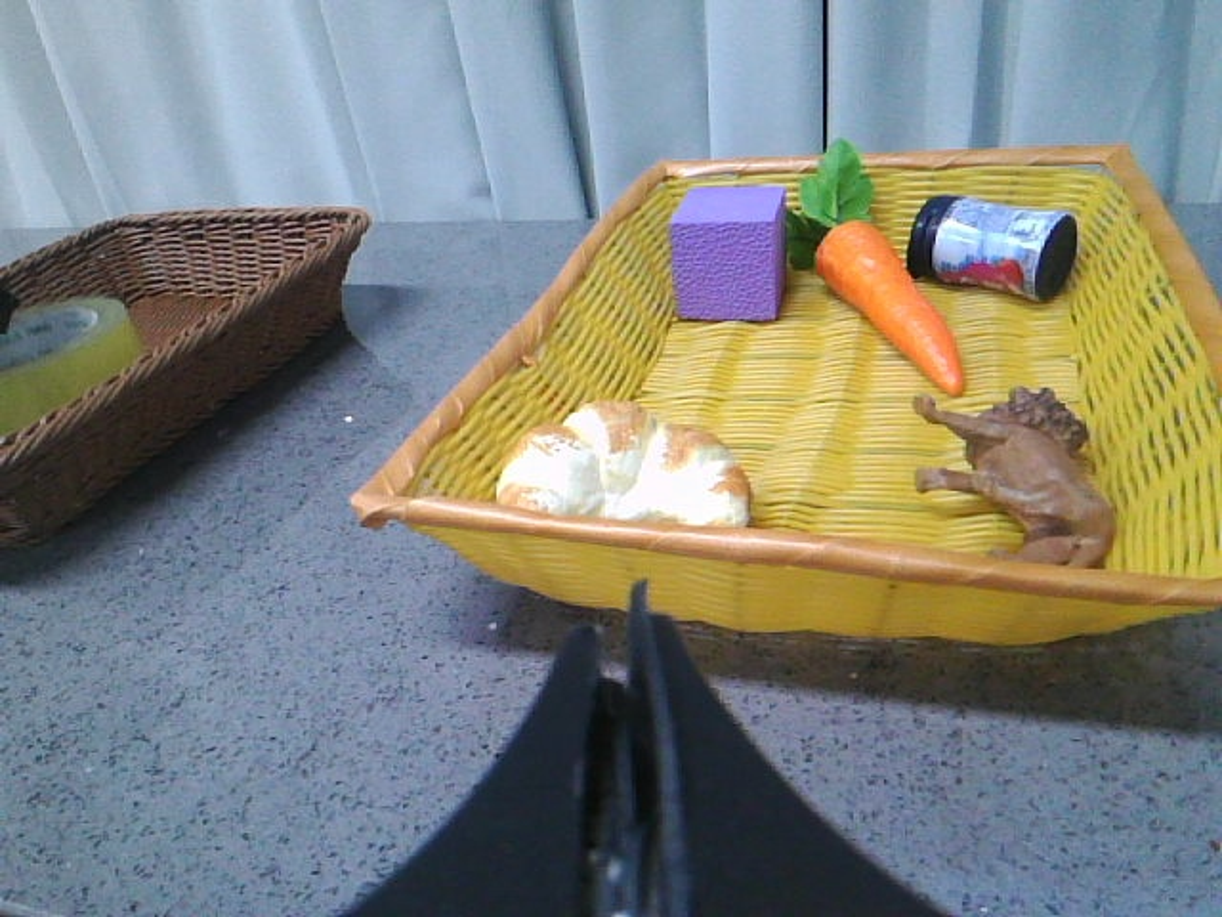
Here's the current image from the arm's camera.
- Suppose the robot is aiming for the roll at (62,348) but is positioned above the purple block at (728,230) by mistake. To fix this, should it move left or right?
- Left
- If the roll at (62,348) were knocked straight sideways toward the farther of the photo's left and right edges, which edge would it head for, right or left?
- Right
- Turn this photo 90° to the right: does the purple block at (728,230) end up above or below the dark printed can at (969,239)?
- Above
